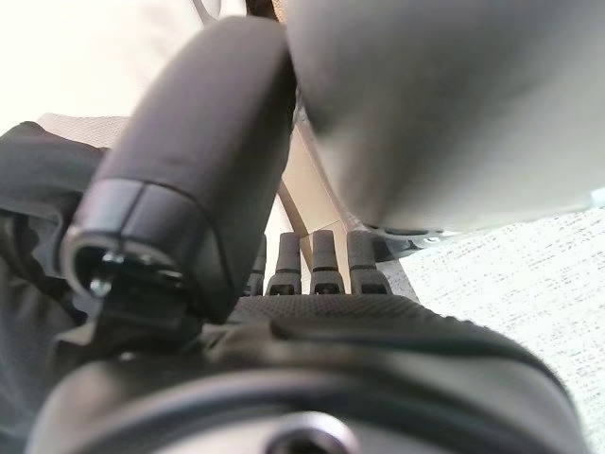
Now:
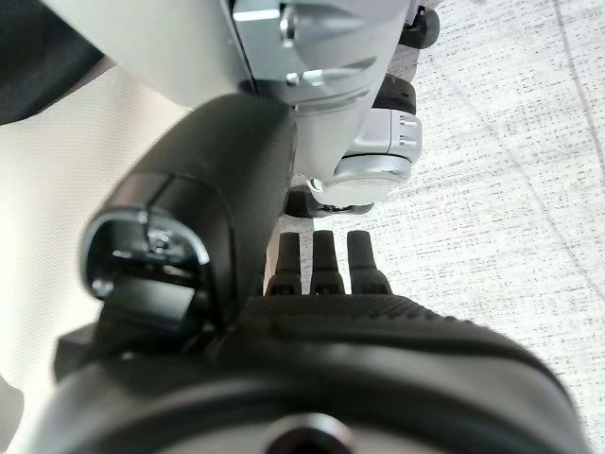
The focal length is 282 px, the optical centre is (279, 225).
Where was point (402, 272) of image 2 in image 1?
[520, 290]
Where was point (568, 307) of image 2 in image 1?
out of view
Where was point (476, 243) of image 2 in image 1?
[591, 236]
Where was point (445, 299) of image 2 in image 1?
[580, 305]
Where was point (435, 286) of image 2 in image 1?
[563, 294]
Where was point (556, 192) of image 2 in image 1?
out of view
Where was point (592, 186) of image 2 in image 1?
out of view
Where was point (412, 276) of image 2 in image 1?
[533, 291]
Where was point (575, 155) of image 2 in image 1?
out of view
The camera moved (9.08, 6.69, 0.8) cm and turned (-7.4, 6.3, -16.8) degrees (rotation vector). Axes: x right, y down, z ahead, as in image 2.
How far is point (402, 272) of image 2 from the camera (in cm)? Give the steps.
Match in image 1: (520, 290)
Lens distortion: small
With the camera's turn undone = (520, 290) rotated by (7.4, -6.3, 16.8) degrees = (444, 305)
Shift in x = 444 - 402 = 42 px
Pixels from centre = 444 - 279 = 165 px
Depth = (focal length * move right - pixels from centre * move ahead) / shift = (282 * 9.08 - 165 * 0.8) / 42 = (2560.56 - 132) / 42 = 2428.56 / 42 = 57.8 cm
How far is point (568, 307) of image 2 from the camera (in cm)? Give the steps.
Match in image 1: out of view, so can't triangulate
Estimated depth ~ 49.9 cm
